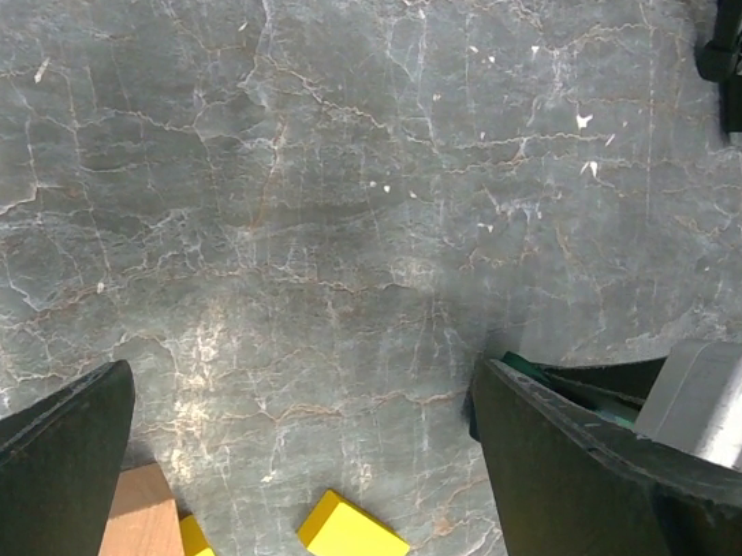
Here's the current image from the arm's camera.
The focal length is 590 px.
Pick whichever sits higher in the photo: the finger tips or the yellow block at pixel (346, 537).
The finger tips.
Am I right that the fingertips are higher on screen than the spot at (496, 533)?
Yes.
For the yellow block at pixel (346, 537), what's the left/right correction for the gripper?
Right: 0.018m.
